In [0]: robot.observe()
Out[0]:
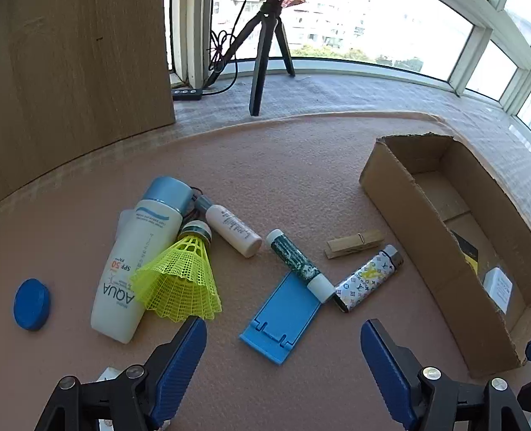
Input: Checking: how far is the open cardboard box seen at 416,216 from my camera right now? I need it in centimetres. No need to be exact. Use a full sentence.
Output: The distance between the lens and the open cardboard box seen at 416,216 is 20cm.
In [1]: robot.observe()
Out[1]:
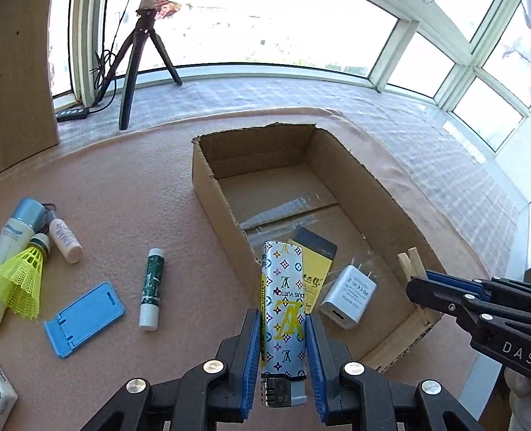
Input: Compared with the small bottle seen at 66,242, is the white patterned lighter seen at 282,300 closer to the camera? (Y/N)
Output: Y
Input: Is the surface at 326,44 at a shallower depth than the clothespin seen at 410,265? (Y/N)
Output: N
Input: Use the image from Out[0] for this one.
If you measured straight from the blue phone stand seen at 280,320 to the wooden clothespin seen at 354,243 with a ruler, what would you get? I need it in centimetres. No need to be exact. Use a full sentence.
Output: Measured in 3D, the distance from the blue phone stand seen at 280,320 to the wooden clothespin seen at 354,243 is 10cm.
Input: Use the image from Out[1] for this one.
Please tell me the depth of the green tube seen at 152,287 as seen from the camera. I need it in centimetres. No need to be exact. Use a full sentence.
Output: Along the camera's viewing axis, the green tube seen at 152,287 is 19cm out.
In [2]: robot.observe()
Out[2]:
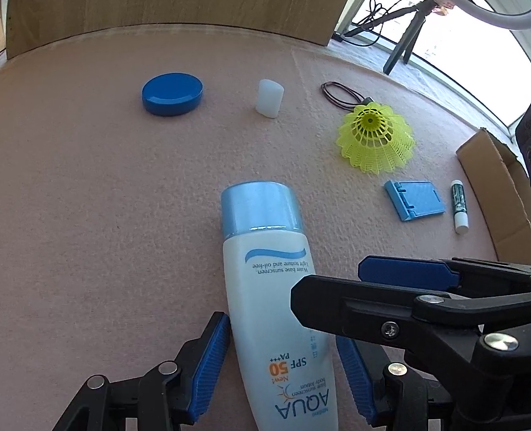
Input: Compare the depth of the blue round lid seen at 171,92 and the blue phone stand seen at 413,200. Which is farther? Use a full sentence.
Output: Between the blue round lid seen at 171,92 and the blue phone stand seen at 413,200, the more distant from the lens is the blue phone stand.
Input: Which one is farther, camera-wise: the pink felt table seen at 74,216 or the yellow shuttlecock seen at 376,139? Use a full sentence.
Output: As for the pink felt table seen at 74,216 and the yellow shuttlecock seen at 376,139, the farther away is the yellow shuttlecock.
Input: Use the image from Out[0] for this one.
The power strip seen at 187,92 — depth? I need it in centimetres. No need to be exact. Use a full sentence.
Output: The z-distance from the camera to the power strip seen at 187,92 is 37cm.
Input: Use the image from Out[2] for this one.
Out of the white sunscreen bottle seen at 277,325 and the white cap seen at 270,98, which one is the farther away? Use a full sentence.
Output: Of the white sunscreen bottle seen at 277,325 and the white cap seen at 270,98, the camera is farther from the white cap.
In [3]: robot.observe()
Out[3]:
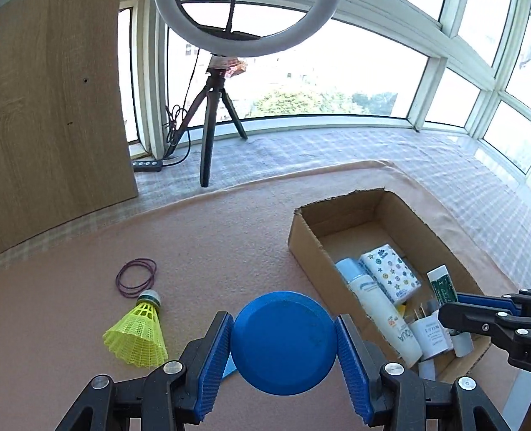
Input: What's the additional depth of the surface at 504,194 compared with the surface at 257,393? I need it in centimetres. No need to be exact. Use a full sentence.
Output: The camera's distance to the surface at 504,194 is greater than its distance to the surface at 257,393 by 44cm.
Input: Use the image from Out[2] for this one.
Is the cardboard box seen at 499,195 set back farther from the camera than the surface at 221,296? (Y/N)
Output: Y
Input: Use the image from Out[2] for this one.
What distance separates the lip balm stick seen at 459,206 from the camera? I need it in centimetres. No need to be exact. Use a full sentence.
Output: The image puts the lip balm stick seen at 459,206 at a depth of 21cm.
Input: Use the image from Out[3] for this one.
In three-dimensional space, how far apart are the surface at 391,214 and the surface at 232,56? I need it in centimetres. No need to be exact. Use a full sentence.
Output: The estimated distance from the surface at 232,56 to the surface at 391,214 is 34cm.
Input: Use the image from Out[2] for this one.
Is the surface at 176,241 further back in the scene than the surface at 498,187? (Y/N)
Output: N
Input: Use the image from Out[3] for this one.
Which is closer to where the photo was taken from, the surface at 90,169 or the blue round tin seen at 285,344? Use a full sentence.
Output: Comparing how far the surface at 90,169 and the blue round tin seen at 285,344 are from the camera, the nearer is the blue round tin seen at 285,344.
